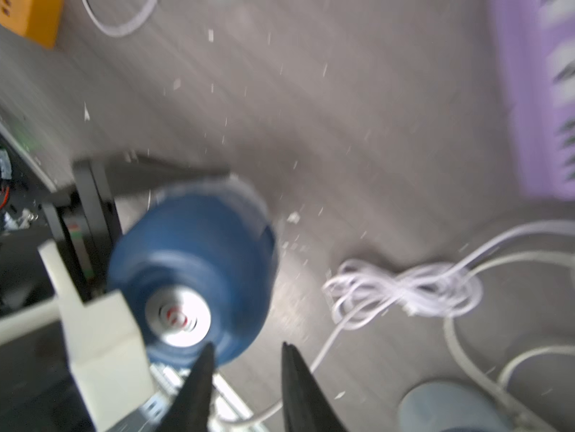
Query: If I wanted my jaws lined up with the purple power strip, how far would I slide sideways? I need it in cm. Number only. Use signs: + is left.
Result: -18.5
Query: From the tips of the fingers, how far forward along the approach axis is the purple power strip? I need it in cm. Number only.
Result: 13.1
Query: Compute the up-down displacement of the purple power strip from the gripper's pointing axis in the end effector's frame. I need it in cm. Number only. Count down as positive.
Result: -11.6
